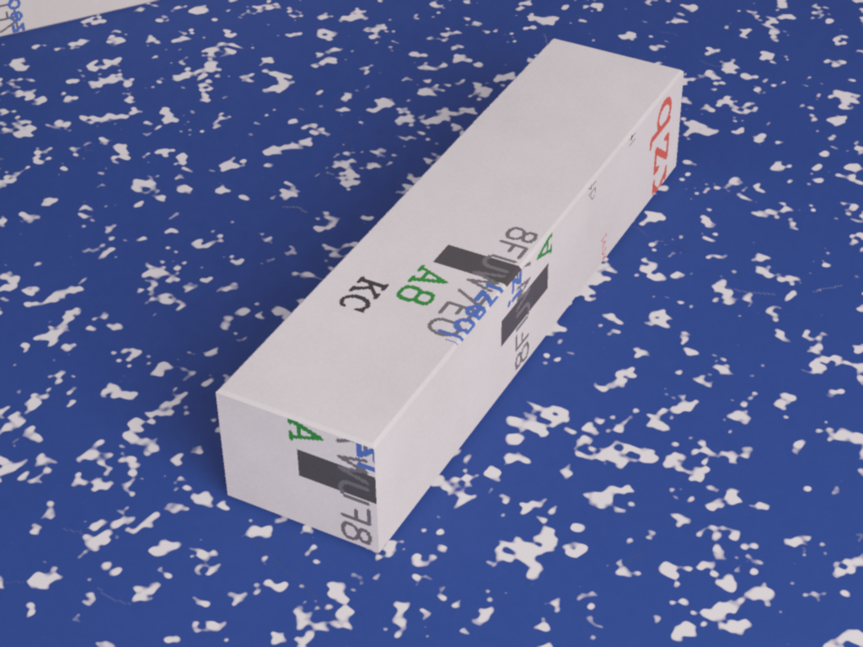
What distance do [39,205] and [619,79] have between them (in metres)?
0.176

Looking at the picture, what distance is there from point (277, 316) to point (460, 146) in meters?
0.069

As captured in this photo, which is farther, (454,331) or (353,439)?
(454,331)

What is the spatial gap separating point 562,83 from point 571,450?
124 millimetres

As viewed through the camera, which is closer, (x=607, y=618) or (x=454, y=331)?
(x=607, y=618)

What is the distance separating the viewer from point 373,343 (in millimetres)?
431

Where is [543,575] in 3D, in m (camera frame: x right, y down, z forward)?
(0.026, 0.058, 0.418)

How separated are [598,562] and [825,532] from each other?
0.055 meters

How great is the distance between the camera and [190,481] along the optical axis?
1.458ft

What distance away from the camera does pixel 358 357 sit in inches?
16.79

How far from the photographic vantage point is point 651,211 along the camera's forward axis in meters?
0.531

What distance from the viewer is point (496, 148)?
1.628 ft

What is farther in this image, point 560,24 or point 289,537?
point 560,24

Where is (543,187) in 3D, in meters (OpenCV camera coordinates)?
(0.030, -0.036, 0.481)

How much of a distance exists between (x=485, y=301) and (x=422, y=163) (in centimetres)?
12.0

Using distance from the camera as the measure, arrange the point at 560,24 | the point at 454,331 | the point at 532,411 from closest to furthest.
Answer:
the point at 454,331 → the point at 532,411 → the point at 560,24

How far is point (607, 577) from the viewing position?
1.369ft

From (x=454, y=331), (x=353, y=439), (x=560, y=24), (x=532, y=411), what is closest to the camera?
(x=353, y=439)

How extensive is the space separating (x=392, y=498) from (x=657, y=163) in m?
0.160

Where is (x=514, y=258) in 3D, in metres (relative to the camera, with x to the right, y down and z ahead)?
(0.021, -0.017, 0.456)

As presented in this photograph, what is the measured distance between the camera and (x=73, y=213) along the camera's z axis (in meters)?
0.535

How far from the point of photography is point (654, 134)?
1.707 ft

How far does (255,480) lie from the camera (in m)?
0.431
